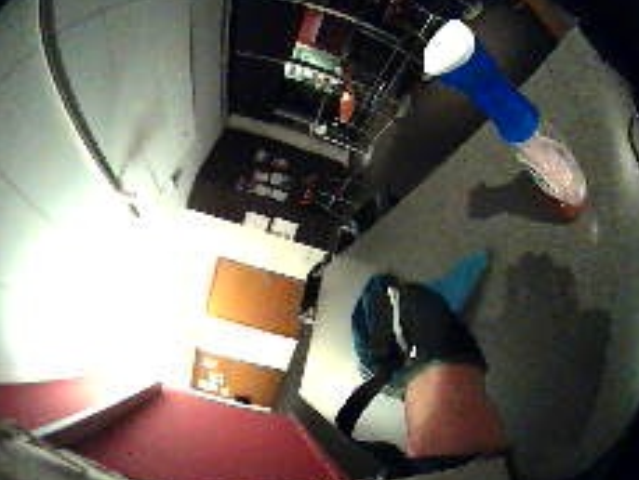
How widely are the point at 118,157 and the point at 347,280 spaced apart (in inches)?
97.62

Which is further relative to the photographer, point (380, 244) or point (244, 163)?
point (244, 163)

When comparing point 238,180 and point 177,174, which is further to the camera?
point 238,180

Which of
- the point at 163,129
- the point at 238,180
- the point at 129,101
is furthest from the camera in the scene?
the point at 238,180

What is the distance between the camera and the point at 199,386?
13.469ft

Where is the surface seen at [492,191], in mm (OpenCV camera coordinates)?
(296, -89, 310)

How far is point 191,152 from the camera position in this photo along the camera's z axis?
127.23 inches

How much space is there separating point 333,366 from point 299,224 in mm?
3718

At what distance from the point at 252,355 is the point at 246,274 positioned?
193.6 centimetres

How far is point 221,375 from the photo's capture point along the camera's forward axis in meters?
4.25

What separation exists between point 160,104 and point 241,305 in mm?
3888

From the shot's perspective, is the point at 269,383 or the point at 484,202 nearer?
the point at 484,202

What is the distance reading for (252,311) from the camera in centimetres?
433.7

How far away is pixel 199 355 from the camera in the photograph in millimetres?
4157

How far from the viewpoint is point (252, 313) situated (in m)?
4.34

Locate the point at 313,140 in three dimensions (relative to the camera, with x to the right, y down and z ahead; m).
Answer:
(-0.102, -2.329, 4.843)

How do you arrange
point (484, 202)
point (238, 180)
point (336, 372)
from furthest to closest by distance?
point (238, 180) → point (336, 372) → point (484, 202)

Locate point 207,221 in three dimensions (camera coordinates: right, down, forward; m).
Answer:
(-2.242, -0.402, 4.037)

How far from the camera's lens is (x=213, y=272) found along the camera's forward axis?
410.3cm

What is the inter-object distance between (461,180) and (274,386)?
567.3cm

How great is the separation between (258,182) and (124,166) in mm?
2622

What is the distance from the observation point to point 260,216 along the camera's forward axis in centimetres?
410.4

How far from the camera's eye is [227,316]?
4.23m
